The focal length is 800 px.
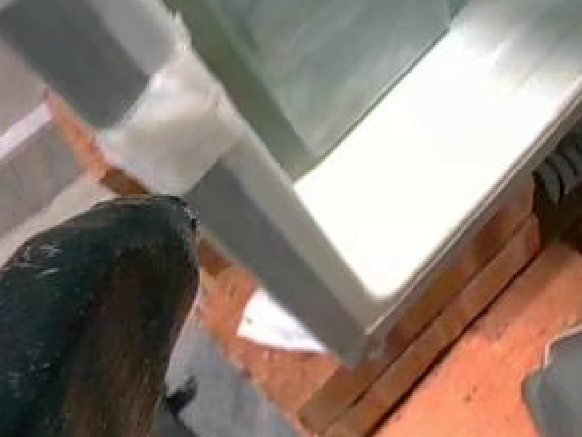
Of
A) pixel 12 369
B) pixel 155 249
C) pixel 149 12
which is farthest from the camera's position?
pixel 149 12

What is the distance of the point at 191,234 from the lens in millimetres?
108

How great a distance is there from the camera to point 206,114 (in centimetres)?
21.9

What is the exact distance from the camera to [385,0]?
0.408 meters

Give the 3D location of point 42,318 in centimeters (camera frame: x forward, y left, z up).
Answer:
(7.0, 2.0, -0.8)

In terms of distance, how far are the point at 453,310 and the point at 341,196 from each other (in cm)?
16.3

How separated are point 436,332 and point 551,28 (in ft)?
0.741

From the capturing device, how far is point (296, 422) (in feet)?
1.635

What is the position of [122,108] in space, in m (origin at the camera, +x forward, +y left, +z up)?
(0.200, 0.040, 0.027)

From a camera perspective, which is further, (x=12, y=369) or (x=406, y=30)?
(x=406, y=30)

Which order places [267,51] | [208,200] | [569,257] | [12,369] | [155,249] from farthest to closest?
[569,257], [267,51], [208,200], [155,249], [12,369]

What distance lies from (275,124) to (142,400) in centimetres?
31.8

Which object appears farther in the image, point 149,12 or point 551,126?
point 551,126

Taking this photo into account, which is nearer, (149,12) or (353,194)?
(149,12)

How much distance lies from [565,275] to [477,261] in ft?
0.323

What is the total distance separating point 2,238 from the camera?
887mm

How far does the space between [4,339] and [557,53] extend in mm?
419

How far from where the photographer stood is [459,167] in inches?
16.68

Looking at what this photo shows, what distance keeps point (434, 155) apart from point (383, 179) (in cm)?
3.1

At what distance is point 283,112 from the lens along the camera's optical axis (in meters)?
0.403

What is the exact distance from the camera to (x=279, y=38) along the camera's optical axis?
370 mm

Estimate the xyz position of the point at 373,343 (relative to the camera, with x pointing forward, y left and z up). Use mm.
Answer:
(427, -45, -67)

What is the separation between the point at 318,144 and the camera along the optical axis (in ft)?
1.436
